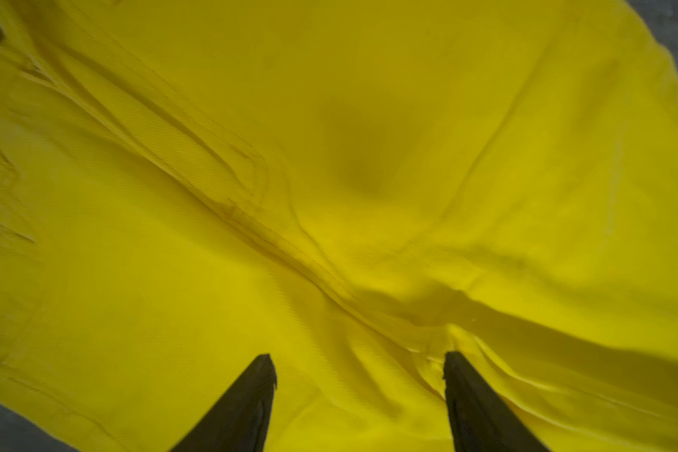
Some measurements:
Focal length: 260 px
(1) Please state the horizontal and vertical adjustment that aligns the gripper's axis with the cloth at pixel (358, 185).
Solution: right 0.4 centimetres / up 3.8 centimetres
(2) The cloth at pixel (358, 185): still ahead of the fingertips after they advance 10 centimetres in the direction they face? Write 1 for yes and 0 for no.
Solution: 0
